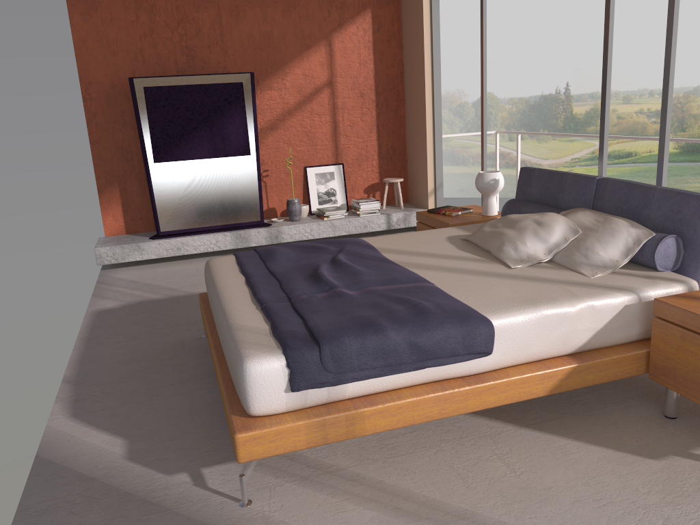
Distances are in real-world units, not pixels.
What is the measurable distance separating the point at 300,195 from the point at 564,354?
4.66 metres

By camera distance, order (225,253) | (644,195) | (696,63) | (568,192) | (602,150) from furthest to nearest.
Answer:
(696,63), (225,253), (602,150), (568,192), (644,195)

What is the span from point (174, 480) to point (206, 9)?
518cm

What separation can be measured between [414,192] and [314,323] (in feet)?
16.0

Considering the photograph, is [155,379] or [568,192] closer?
[155,379]

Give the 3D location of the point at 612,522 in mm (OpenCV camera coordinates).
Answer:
(925, 916, 2134)

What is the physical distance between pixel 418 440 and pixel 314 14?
5252mm

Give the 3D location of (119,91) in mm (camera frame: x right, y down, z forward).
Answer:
(-2345, -1746, 6179)

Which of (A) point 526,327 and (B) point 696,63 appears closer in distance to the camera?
(A) point 526,327

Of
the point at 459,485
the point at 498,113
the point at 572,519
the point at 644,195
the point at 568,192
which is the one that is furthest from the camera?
the point at 498,113

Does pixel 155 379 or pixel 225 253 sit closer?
pixel 155 379

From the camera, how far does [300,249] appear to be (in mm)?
3906

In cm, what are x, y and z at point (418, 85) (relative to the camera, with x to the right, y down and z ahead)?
(76, -195, 670)

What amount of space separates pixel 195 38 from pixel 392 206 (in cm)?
284

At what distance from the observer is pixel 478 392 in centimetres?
256

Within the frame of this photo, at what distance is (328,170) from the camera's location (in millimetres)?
6994

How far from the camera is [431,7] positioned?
634 centimetres

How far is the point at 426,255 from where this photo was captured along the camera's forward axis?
12.0 feet

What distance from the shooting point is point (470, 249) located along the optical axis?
12.3 feet

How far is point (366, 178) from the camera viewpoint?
7179 millimetres

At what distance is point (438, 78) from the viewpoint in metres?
6.53

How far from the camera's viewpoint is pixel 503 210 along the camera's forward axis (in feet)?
14.2

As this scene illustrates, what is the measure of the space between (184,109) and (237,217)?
119 cm
